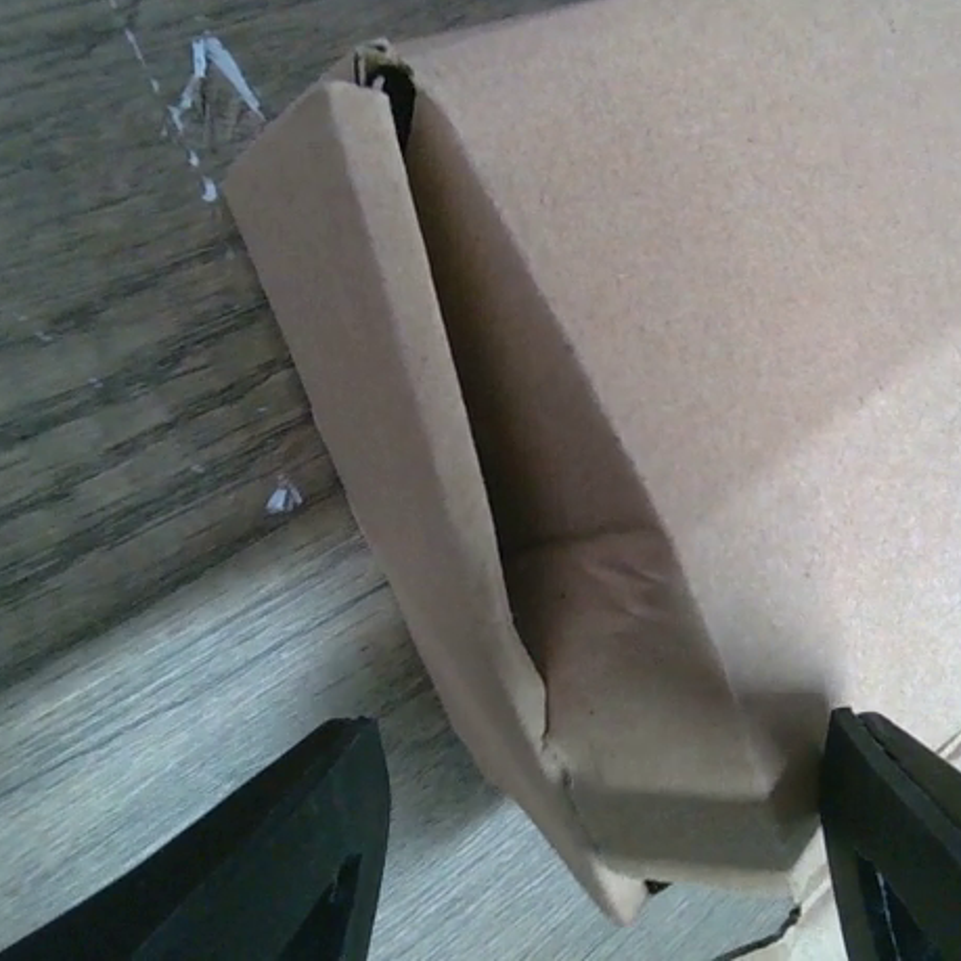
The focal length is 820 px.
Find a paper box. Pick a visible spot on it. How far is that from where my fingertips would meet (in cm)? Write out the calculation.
Where the fingertips would meet: at (604, 764), depth ≈ 9.5 cm
Paper box: at (723, 352), depth ≈ 8.2 cm
Ahead = object depth − fingertip depth = 8.2 − 9.5 = -1.3 cm
Right of the fingertips ≈ 1.2 cm
Down from the fingertips ≈ -4.6 cm
Total distance = √(ahead² + right² + down²) = √((-1.3)² + 1.2² + (-4.6)²) = 4.9 cm
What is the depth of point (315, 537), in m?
0.135
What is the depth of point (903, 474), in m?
0.095
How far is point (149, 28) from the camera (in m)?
0.114
